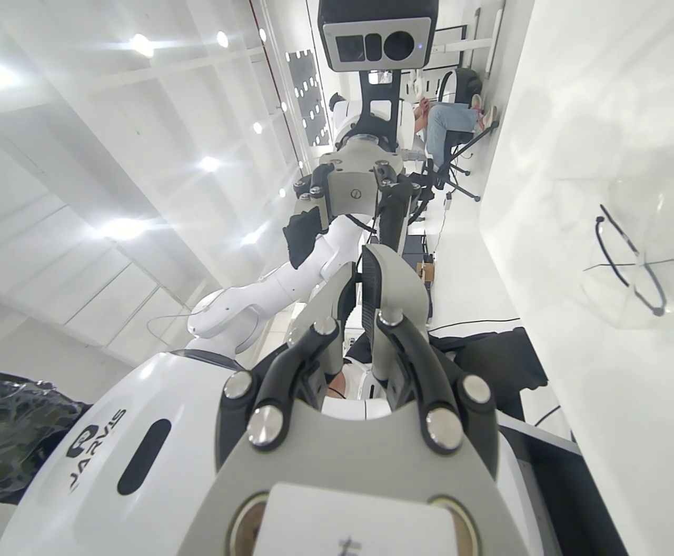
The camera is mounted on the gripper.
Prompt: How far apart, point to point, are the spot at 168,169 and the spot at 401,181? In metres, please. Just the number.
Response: 4.956

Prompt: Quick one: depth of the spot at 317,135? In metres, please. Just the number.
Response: 6.137

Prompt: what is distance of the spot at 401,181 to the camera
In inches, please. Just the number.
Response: 7.0

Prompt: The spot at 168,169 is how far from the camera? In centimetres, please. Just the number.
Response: 378.9

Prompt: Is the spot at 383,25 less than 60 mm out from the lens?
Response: no

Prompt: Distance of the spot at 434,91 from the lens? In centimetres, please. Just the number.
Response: 269.4

